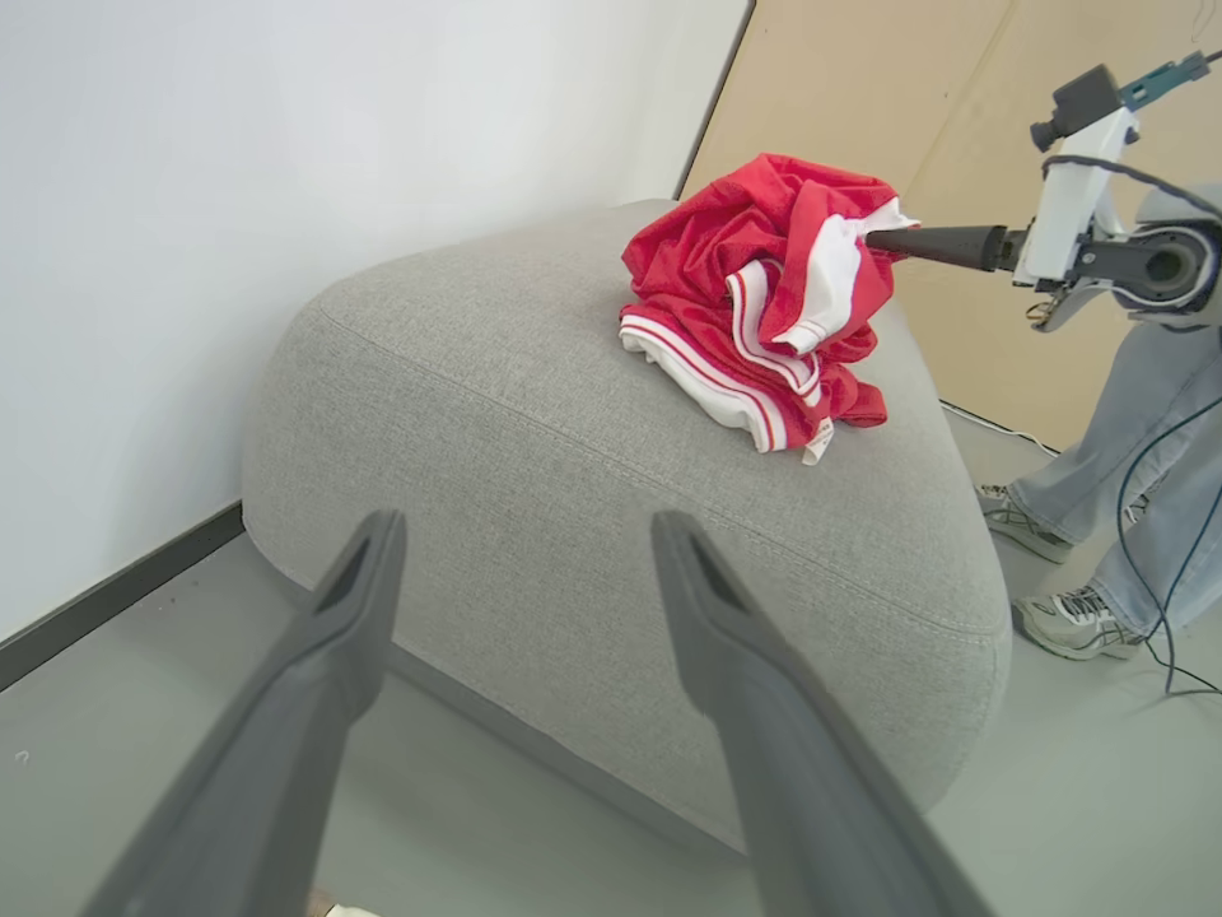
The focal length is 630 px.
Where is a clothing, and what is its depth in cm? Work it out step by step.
Pixel: (759, 275)
Opposite edges: (740, 426), (781, 157)
Size in pixels = √((781 - 740)² + (426 - 157)²) = 272 px
True size ≈ 17.5 cm
Distance = focal length × true size / size in pixels = 630 × 17.5 / 272 = 40.5 cm
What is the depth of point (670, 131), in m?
1.401
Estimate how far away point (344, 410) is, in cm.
41.3
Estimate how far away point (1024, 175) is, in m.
1.350
